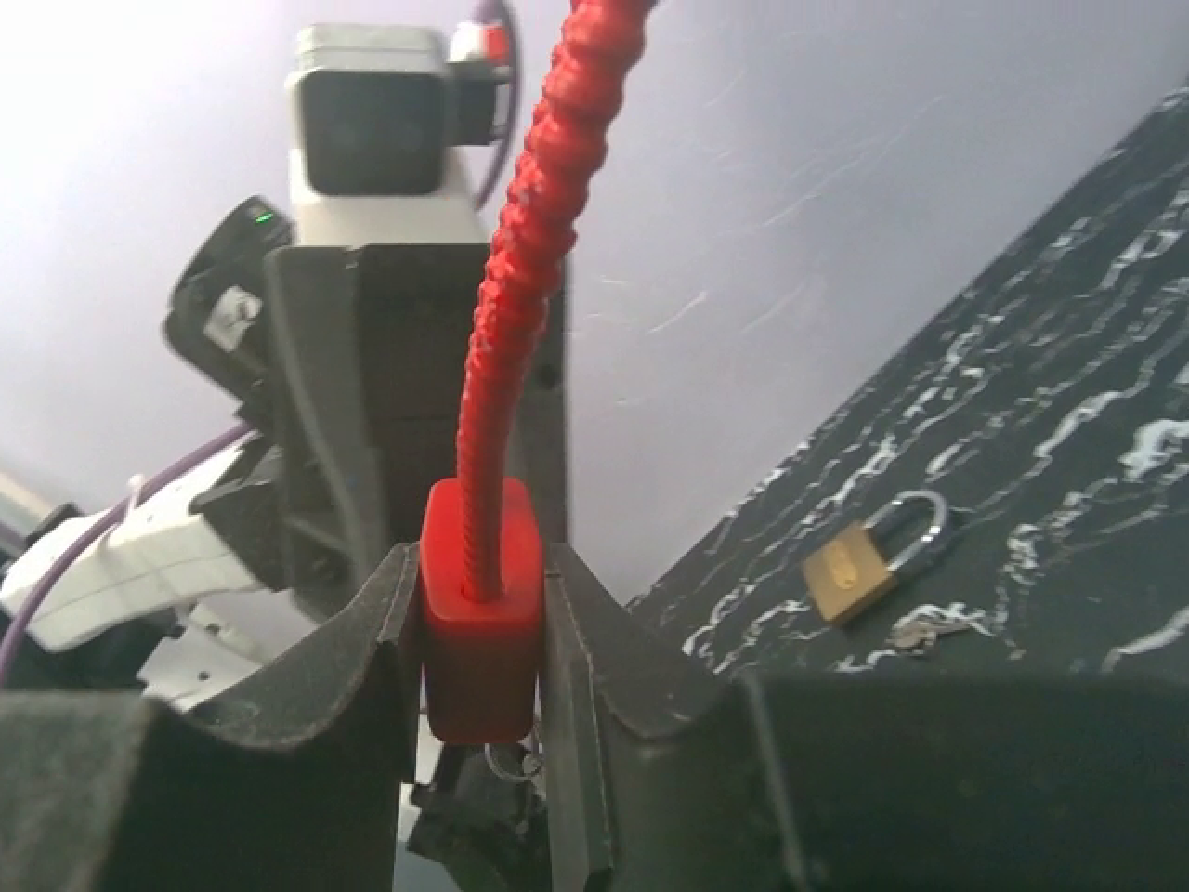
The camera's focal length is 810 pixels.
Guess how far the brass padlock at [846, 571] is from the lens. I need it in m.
0.518
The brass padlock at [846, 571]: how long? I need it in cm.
10.0
